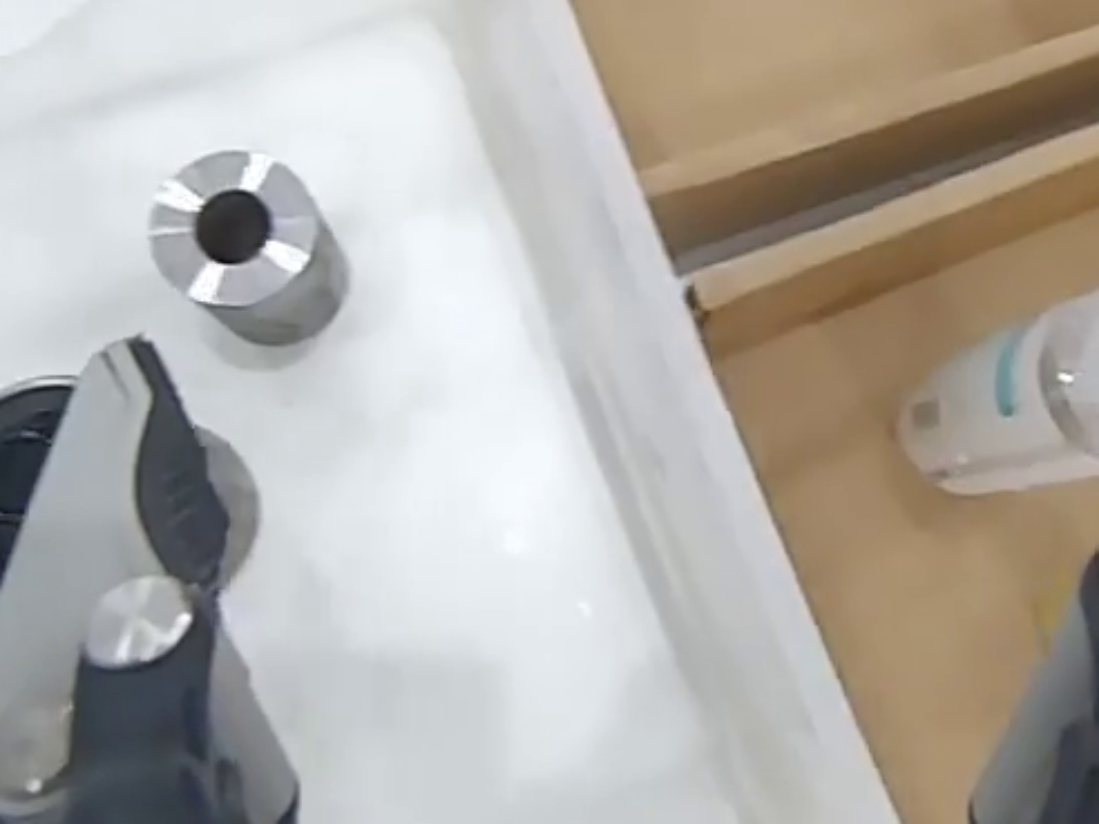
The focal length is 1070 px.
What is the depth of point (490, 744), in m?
0.277
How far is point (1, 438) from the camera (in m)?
0.217
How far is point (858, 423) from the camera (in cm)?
30.7
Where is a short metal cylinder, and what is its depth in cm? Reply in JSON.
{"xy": [240, 237], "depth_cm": 25.1}
